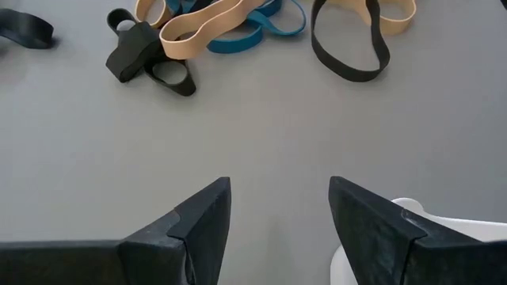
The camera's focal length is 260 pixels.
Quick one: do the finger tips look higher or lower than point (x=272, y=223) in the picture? higher
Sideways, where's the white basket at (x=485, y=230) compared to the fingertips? right 0.139 m
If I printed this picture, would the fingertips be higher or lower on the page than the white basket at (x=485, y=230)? higher
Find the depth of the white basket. 0.165 m
